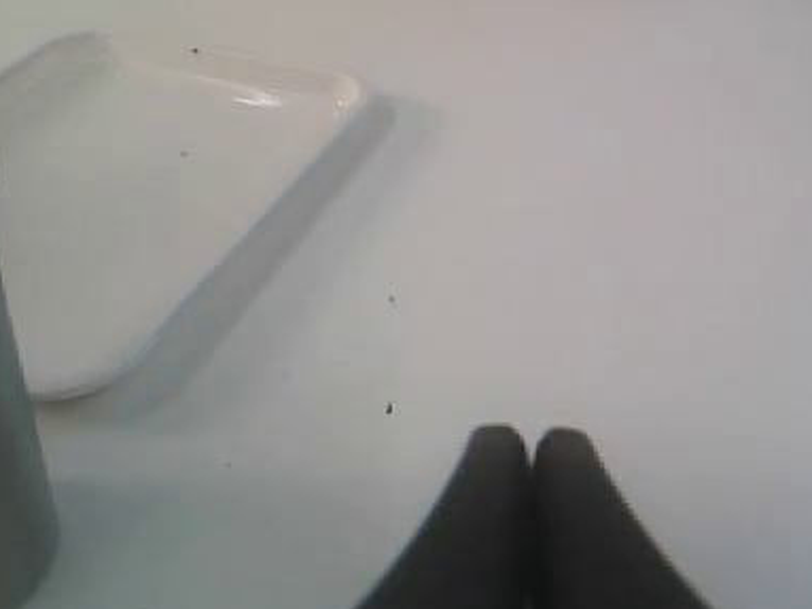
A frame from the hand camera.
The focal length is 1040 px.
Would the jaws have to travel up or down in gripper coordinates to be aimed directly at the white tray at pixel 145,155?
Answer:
Move the gripper down.
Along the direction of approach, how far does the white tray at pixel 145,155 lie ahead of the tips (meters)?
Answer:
Roughly 0.374 m.
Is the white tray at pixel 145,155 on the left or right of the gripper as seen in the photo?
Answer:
For the white tray at pixel 145,155, it's left.
